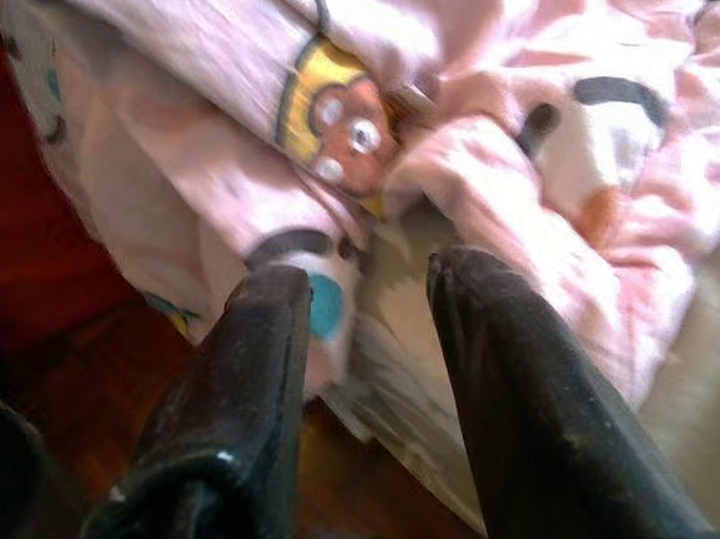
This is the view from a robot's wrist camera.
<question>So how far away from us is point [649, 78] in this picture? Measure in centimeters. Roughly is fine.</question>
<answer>I'd say 20 cm.</answer>
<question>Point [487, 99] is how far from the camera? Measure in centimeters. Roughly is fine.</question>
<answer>The camera is 19 cm from point [487, 99].</answer>
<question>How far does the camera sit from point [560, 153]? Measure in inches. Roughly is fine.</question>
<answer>Point [560, 153] sits about 7 in away.</answer>
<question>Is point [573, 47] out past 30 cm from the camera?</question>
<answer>No</answer>
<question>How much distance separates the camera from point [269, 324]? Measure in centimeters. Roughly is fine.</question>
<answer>7 cm or so.</answer>
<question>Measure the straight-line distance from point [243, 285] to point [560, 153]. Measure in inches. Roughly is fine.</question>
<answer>I get 5 in.</answer>
